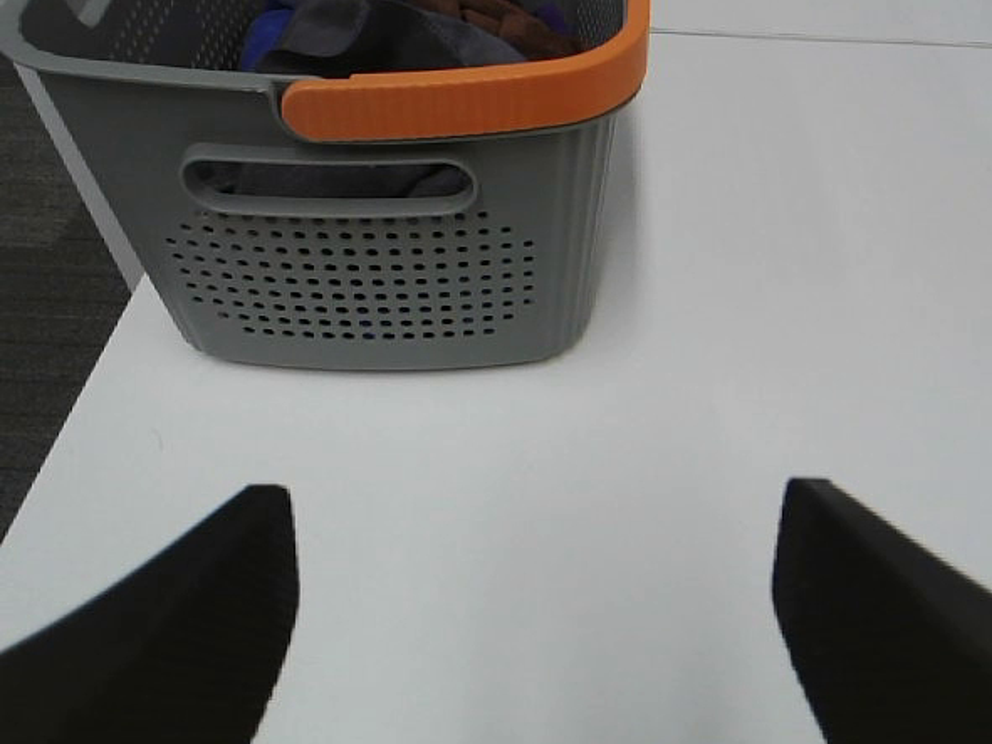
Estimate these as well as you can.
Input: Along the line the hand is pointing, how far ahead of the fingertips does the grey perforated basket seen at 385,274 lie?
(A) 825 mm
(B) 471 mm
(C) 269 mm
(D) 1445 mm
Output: (C) 269 mm
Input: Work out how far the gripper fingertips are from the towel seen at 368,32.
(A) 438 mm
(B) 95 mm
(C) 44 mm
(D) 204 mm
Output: (A) 438 mm
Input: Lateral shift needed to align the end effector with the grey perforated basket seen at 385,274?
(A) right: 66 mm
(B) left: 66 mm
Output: (B) left: 66 mm
